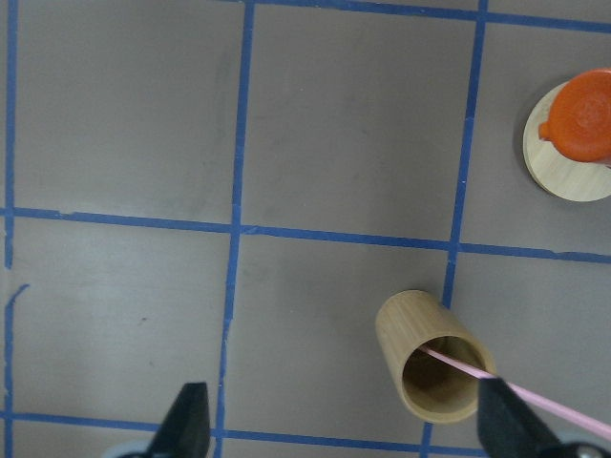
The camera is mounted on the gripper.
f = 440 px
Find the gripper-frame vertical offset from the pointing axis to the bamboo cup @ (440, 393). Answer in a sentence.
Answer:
The up/down offset of the bamboo cup @ (440, 393) from the tool axis, in the gripper frame, is 0.116 meters down.
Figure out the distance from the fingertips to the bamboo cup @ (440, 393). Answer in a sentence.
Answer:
The distance from the fingertips to the bamboo cup @ (440, 393) is 0.287 meters.
